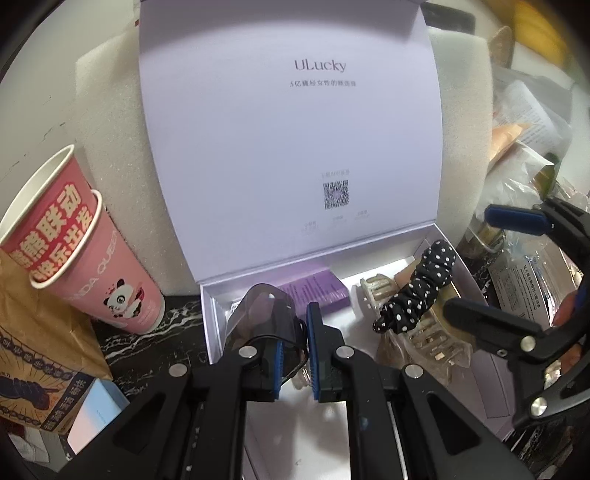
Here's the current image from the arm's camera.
camera-nearest of the spot at pixel [205, 140] and the spot at pixel [379, 356] ... The spot at pixel [205, 140]
the spot at pixel [348, 263] camera distance ... 7.8 inches
the spot at pixel [482, 203] behind the spot at pixel [410, 112] (depth) ... 2.4 inches
the spot at pixel [233, 268] depth ... 6.3 inches
straight-line distance the spot at pixel [482, 203] to the spot at pixel [348, 263] ... 7.4 inches
the spot at pixel [219, 226] depth from viewpoint ... 5.6 inches
straight-line distance the spot at pixel [410, 112] to the spot at pixel [379, 356] ... 8.0 inches
